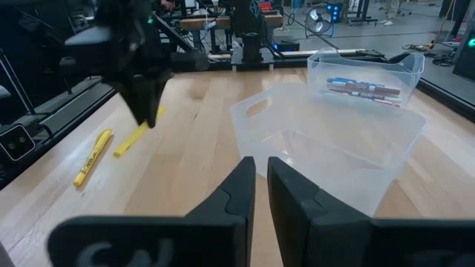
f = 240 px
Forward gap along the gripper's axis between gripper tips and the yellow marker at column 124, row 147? Something like 26.4 cm.
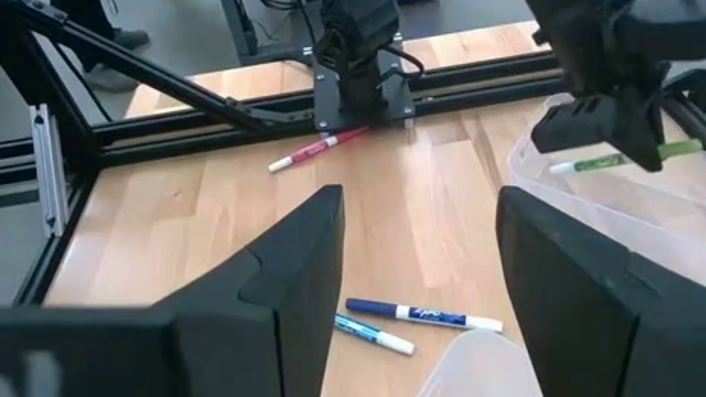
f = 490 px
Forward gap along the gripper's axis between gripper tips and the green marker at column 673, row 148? Something like 27.1 cm.
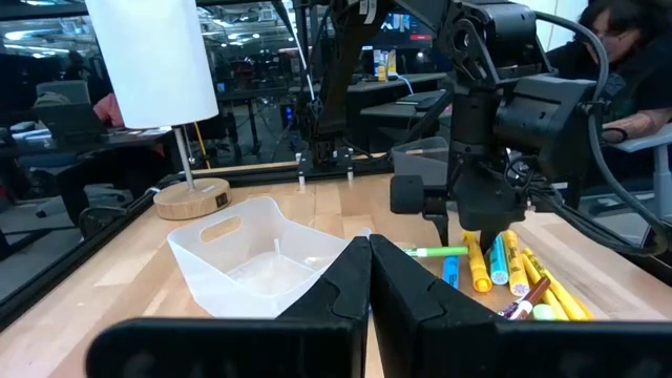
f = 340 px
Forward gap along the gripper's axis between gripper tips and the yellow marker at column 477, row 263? Something like 24.2 cm.
